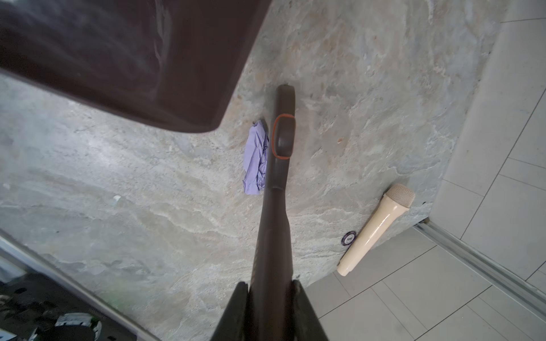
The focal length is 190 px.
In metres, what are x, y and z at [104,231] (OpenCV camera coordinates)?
(-0.190, 0.052, 0.229)

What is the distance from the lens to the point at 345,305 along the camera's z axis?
1.621 feet

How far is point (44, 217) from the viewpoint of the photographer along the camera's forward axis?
19.9cm

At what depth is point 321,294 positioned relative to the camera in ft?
1.718

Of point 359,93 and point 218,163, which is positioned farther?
point 359,93

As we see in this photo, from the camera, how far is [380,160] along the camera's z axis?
35.5 cm

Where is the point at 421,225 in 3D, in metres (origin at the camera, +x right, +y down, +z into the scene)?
(0.487, 0.116, 0.586)

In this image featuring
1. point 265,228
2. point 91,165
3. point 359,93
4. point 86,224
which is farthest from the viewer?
point 359,93

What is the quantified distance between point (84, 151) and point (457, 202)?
2.446 feet

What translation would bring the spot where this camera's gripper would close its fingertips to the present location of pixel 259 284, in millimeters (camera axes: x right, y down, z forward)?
(0, -10, -12)

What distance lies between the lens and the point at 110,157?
0.196m

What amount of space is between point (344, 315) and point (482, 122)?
0.503m

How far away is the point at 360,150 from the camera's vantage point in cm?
32.4

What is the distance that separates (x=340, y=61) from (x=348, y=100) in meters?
0.051

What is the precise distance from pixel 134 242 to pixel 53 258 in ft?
0.266

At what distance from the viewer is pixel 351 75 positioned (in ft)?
0.829

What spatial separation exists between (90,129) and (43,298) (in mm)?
205

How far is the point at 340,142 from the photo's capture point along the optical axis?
299mm

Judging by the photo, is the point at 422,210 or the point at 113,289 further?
the point at 422,210

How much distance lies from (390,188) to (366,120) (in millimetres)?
170

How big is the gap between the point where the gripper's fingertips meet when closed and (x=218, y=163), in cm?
17.4

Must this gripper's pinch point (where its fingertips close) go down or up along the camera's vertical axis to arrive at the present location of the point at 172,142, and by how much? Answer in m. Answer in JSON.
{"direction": "up", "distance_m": 0.094}

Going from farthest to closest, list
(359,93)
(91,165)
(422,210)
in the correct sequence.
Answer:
(422,210) > (359,93) > (91,165)

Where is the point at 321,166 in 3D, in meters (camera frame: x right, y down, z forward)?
(0.093, -0.027, 0.308)

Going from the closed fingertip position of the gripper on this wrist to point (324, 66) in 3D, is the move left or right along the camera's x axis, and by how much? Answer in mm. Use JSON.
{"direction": "right", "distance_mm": 76}

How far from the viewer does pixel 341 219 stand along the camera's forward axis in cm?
39.6
